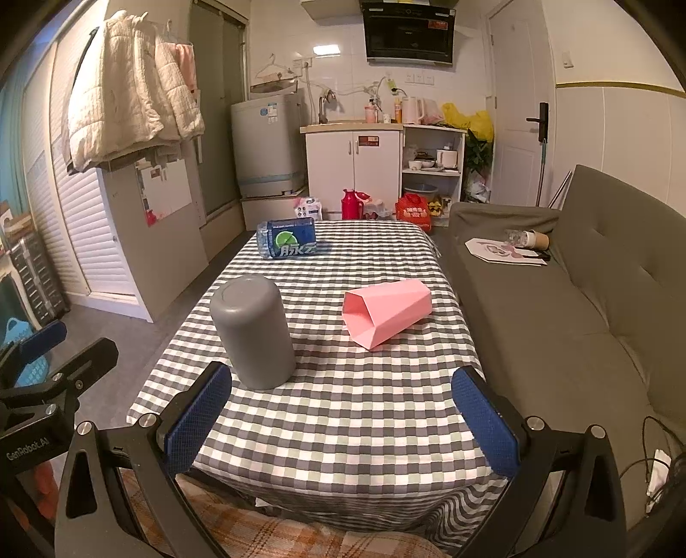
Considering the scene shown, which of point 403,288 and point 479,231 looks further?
point 479,231

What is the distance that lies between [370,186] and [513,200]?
3.552ft

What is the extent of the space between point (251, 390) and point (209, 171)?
5.989 feet

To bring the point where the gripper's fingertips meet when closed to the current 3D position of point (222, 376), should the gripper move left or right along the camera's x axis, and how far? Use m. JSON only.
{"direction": "left", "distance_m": 0.050}

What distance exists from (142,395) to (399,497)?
0.300 meters

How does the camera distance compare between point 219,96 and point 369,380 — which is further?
point 219,96

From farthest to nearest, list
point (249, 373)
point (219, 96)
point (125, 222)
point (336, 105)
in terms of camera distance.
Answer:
1. point (336, 105)
2. point (219, 96)
3. point (125, 222)
4. point (249, 373)

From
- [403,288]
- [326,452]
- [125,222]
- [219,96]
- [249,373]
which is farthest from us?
[219,96]

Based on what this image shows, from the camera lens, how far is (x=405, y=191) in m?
1.964

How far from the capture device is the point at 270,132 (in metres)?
1.639

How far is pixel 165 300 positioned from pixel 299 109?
1.803 meters

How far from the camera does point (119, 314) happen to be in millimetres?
1161

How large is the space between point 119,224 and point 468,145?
2.328 meters

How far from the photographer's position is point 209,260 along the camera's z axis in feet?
5.434

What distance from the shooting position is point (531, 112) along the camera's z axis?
1.054 meters

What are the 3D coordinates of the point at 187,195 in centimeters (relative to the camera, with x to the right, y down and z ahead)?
(-94.1, -56.1, 132.7)

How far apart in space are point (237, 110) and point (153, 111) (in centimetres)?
107.7

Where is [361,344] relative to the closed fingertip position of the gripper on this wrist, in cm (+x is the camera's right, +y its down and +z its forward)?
(2.0, 2.9, 17.0)

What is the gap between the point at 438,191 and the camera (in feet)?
6.567

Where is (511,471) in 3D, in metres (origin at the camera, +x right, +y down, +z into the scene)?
(0.048, 0.053, 0.051)

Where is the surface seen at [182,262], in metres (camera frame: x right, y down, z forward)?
(-0.944, -0.150, 1.347)

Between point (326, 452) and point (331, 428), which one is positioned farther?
point (331, 428)

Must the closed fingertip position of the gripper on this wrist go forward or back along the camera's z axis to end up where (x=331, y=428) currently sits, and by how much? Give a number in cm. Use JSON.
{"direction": "forward", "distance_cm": 8.8}

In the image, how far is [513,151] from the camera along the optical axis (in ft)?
4.619

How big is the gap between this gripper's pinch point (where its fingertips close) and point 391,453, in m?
0.129

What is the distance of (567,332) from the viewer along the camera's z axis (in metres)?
0.539

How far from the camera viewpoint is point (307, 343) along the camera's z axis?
313 millimetres
